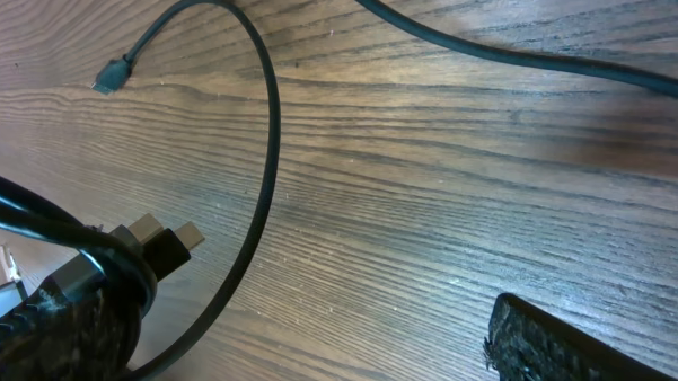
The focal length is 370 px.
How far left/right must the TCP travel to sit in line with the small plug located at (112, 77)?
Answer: Left 14.9 cm
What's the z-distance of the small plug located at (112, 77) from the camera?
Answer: 26.6 cm
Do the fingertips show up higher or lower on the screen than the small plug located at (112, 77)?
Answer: Lower
